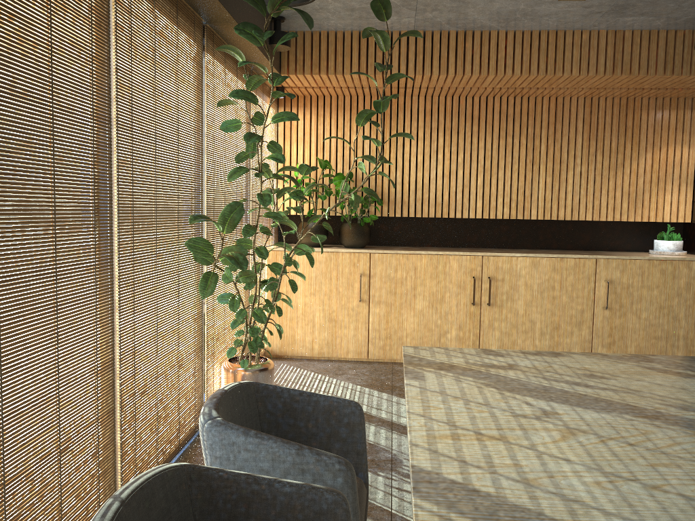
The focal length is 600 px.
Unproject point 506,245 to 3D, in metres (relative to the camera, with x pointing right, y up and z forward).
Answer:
(1.95, 0.18, 7.38)

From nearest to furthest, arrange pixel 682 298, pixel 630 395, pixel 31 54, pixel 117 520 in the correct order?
pixel 117 520 → pixel 31 54 → pixel 630 395 → pixel 682 298

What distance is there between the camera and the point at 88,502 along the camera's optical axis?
9.49 feet

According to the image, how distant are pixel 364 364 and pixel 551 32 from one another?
3.92 meters

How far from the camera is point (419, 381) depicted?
2.77m

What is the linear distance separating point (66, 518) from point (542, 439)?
2.10 m

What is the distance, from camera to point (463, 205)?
7198 millimetres

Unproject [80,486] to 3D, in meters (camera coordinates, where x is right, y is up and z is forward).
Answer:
(-1.25, -1.05, 2.81)

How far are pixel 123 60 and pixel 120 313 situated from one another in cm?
133

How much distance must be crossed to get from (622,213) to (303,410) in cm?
563

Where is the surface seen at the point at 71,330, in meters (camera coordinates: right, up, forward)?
(-1.24, -0.31, 2.70)

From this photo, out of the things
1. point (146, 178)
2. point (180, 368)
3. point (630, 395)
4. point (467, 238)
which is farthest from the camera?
point (467, 238)

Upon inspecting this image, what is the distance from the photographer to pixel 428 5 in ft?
17.2

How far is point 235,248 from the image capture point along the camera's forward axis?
165 inches

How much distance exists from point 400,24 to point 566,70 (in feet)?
5.51

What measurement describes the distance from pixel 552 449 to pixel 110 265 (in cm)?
224

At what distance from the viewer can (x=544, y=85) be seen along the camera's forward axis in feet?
20.9

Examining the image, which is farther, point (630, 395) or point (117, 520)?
point (630, 395)

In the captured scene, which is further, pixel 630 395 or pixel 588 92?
pixel 588 92

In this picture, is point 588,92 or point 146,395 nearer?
point 146,395

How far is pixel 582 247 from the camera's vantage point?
24.0ft

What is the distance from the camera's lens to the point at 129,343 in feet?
10.9

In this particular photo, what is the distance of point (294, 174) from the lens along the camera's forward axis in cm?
709
